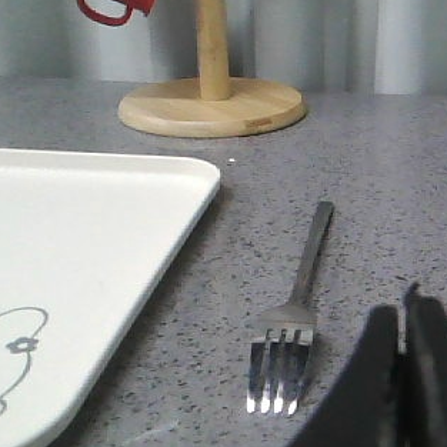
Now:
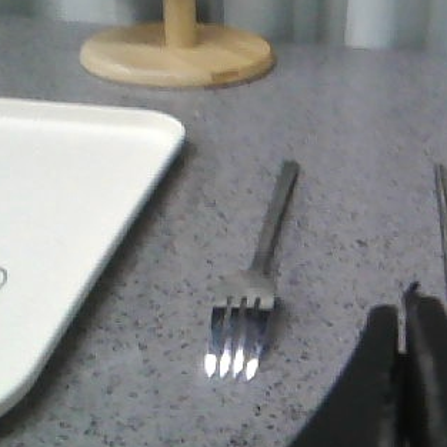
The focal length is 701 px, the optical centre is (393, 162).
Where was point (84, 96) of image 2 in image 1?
[122, 147]
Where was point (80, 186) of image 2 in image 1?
[118, 230]
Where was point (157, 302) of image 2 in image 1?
[197, 339]
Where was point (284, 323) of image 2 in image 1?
[326, 358]
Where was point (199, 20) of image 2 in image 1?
[232, 74]
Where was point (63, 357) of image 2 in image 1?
[102, 395]
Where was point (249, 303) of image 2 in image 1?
[288, 337]
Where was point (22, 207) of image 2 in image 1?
[61, 251]
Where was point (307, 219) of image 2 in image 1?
[345, 256]
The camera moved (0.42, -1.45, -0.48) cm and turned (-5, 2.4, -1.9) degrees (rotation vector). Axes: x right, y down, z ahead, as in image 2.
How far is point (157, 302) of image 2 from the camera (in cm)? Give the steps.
Same point in image 1: (197, 339)
Lens distortion: small
Without the rotation = (197, 339) rotated by (5, -2.4, 1.9) degrees = (164, 270)
Parallax in y = 270 − 302 = -32 px
Pixels from centre = 270 − 162 = 108 px
Depth = (focal length × move down − pixels from centre × move ahead) / parallax = (701 × (-1.45) − 108 × (-0.48)) / (-32) = (-1016.45 − (-51.84)) / (-32) = -964.61 / (-32) = 30.1 cm
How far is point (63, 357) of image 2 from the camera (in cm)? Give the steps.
Same point in image 1: (102, 395)
Lens distortion: small
Without the rotation = (102, 395) rotated by (5, -2.4, 1.9) degrees = (68, 322)
Parallax in y = 322 − 357 = -35 px
Pixels from centre = 322 − 162 = 160 px
Depth = (focal length × move down − pixels from centre × move ahead) / parallax = (701 × (-1.45) − 160 × (-0.48)) / (-35) = (-1016.45 − (-76.8)) / (-35) = -939.65 / (-35) = 26.8 cm
